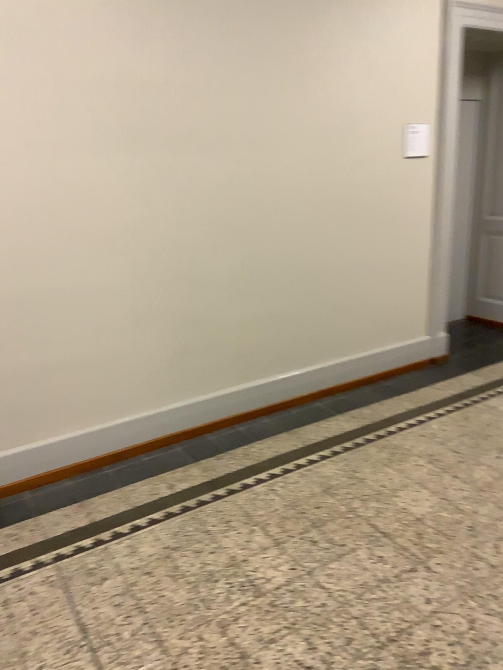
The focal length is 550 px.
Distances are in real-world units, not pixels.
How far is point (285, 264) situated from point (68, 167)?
1.40 m

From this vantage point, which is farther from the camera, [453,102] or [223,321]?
[453,102]

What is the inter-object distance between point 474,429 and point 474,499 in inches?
29.6

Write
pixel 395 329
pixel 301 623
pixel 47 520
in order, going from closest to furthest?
pixel 301 623
pixel 47 520
pixel 395 329

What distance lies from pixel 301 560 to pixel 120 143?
6.85ft

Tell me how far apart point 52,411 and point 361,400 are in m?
1.90

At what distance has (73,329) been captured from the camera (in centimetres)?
280

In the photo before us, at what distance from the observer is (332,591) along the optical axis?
2.03m

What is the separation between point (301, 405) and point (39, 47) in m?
2.43

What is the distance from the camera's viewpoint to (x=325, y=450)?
119 inches

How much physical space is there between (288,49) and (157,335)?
1.74m

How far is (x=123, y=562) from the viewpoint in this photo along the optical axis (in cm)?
222

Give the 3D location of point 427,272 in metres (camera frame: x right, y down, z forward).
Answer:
(1.28, -0.40, 4.02)

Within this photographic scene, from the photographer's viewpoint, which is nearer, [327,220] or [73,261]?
[73,261]

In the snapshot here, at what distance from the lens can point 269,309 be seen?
3.44m

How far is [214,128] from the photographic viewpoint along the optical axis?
299 cm

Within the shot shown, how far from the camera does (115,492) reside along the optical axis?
107 inches

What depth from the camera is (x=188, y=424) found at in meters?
3.27

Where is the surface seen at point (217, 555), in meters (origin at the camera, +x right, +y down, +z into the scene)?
(-0.13, 0.92, 2.25)

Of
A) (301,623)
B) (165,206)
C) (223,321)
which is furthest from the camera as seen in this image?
(223,321)

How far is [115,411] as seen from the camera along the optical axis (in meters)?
3.02

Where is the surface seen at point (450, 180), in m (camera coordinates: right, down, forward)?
(1.41, -1.04, 3.91)

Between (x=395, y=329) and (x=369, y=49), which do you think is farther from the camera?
(x=395, y=329)
